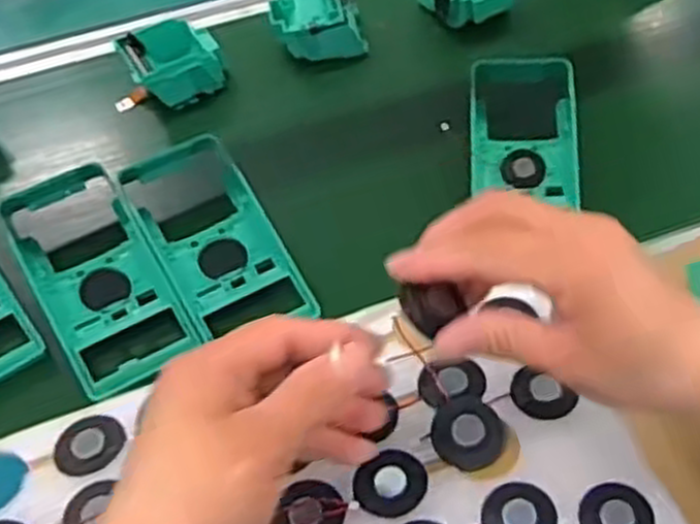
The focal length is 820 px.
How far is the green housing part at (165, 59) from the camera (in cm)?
73.1
